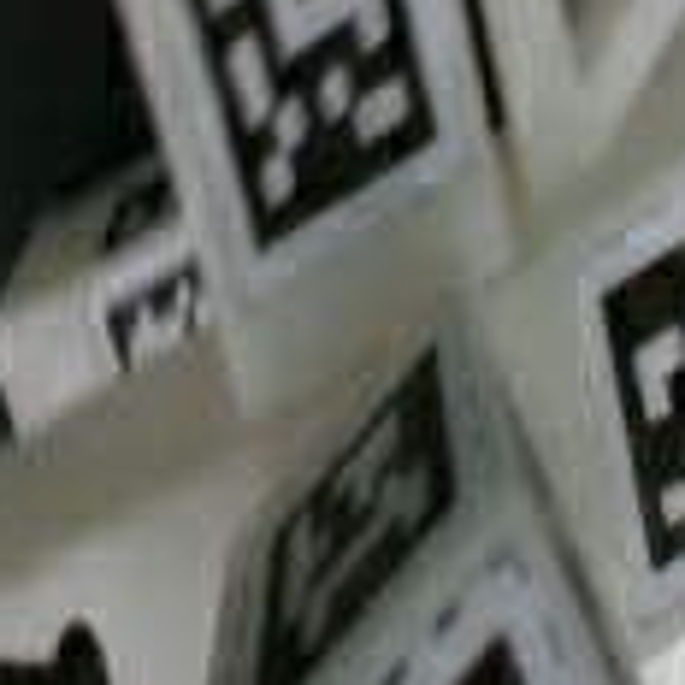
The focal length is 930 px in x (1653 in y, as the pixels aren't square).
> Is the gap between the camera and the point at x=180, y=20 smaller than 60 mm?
no
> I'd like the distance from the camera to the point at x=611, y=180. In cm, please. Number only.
10
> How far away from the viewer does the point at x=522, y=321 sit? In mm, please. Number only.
98
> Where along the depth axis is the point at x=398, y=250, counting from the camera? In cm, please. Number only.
10
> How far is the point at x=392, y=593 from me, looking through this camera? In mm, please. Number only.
72
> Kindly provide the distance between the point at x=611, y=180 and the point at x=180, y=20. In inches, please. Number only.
2
